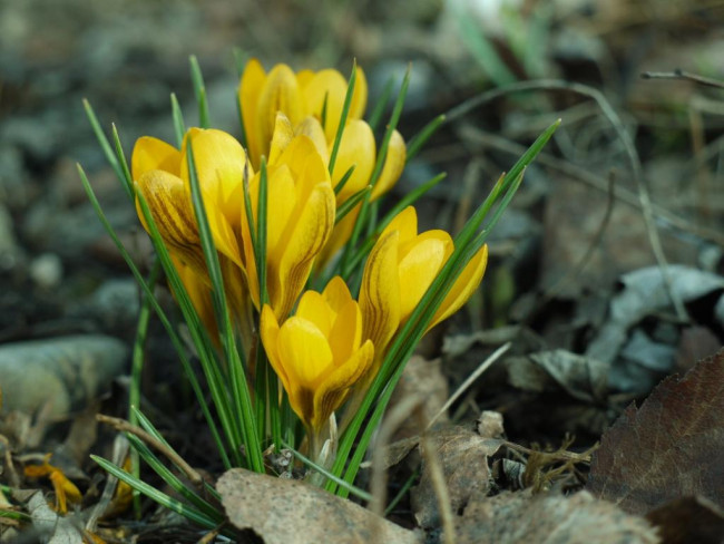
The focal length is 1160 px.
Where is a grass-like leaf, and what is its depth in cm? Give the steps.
Location: (423, 319)
Endpoints: (326, 486), (557, 122)
Size in the image = sqrt((557 - 326)^2 + (486 - 122)^2) = 431 px
True size: about 11.2 cm
Depth = focal length * true size / size in the image = 1160 * 11.2 / 431 = 30.1 cm
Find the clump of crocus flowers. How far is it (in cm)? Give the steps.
Location: (294, 266)
Endpoints: (287, 66), (314, 481)
Size in the image = sqrt((314 - 287)^2 + (481 - 66)^2) = 416 px
True size: about 10.7 cm
Depth = focal length * true size / size in the image = 1160 * 10.7 / 416 = 29.8 cm
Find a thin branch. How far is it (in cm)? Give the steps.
Location: (155, 445)
Endpoints: (98, 414), (203, 479)
Size in the image = sqrt((203 - 98)^2 + (479 - 414)^2) = 123 px
True size: about 3.2 cm
Depth = focal length * true size / size in the image = 1160 * 3.2 / 123 = 30.2 cm
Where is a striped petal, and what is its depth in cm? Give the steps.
Location: (381, 292)
Endpoints: (378, 355), (387, 233)
Size in the image = sqrt((387 - 378)^2 + (355 - 233)^2) = 122 px
True size: about 3.0 cm
Depth = focal length * true size / size in the image = 1160 * 3.0 / 122 = 28.5 cm
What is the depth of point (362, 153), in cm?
32.1
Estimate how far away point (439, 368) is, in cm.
39.6
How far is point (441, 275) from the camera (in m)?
0.292
